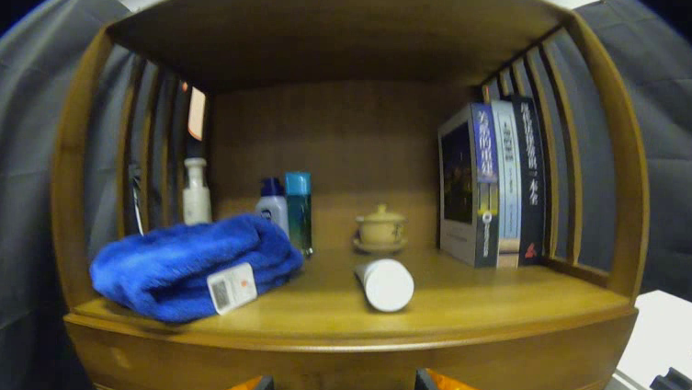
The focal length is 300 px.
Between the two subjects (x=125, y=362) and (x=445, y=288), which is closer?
(x=125, y=362)

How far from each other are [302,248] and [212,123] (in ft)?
1.202

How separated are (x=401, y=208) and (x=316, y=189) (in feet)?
0.538

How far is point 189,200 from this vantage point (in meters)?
0.448

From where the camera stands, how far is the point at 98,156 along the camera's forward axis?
804mm

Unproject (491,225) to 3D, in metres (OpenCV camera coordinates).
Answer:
(0.193, 0.038, 0.366)

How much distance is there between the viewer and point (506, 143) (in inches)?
14.56

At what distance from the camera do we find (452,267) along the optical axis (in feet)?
1.222

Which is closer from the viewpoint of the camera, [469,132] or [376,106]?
[469,132]

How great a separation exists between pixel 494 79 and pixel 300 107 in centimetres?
39.3

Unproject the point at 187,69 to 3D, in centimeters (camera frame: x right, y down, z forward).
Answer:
(-27.3, -27.8, 44.2)

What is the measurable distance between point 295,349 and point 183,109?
494 mm

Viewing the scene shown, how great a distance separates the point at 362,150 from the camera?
574mm

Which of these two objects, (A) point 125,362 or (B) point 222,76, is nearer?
(A) point 125,362

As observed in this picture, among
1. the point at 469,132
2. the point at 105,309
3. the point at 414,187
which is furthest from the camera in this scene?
the point at 414,187

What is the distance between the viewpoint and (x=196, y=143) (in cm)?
51.9

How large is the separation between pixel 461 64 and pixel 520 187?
0.295 metres

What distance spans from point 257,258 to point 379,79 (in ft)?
1.609

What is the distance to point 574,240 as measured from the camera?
29.2cm

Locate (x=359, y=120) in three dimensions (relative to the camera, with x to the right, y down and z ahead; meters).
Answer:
(0.027, -0.172, 0.579)

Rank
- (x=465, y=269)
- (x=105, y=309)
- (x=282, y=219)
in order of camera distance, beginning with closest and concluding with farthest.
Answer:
(x=105, y=309) < (x=465, y=269) < (x=282, y=219)

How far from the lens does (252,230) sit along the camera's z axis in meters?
0.275

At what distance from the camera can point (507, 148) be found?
0.369 meters
